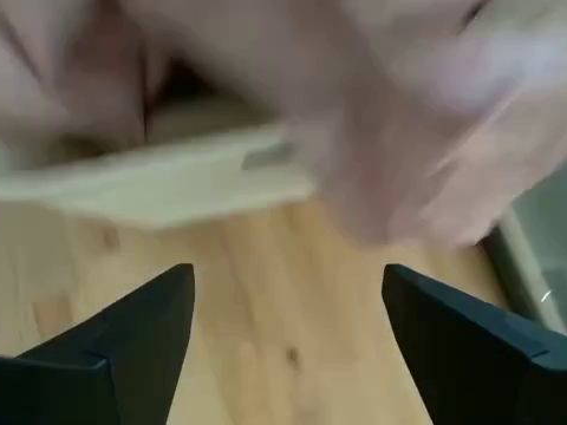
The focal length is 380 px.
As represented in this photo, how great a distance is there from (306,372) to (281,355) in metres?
0.027

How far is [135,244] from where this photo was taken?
0.340 meters

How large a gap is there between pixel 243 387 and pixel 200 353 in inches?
1.92

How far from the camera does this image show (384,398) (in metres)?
0.351

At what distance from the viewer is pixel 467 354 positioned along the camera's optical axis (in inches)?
2.89

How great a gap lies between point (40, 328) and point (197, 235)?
158 millimetres

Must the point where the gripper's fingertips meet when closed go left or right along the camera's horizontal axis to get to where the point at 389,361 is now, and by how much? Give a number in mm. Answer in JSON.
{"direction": "right", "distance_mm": 94}

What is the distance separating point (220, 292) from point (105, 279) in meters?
0.103

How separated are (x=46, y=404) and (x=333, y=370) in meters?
0.336

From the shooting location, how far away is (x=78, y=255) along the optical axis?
13.04 inches

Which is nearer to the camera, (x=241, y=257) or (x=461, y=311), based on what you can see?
(x=461, y=311)

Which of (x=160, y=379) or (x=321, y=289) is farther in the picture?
(x=321, y=289)

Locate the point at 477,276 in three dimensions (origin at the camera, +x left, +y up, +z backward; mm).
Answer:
(-187, -63, -385)

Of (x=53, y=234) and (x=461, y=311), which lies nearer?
(x=461, y=311)

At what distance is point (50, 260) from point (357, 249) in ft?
0.928

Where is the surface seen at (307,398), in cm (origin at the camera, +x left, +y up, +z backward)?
(-2.1, -16.5, -34.1)

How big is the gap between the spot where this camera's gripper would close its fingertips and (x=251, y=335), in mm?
252

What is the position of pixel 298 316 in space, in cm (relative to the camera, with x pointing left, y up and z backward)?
(-1.3, -9.5, -35.2)

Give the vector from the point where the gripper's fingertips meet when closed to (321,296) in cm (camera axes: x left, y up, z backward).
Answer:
(-3.3, -5.9, -24.8)

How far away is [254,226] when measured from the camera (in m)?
0.360

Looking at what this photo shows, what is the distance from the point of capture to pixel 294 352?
346mm

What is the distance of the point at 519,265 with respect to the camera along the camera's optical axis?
1.241 feet

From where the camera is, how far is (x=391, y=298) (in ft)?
0.344

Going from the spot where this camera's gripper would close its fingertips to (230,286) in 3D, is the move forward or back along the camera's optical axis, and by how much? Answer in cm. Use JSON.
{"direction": "forward", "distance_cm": 23.7}

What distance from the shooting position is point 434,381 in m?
0.084
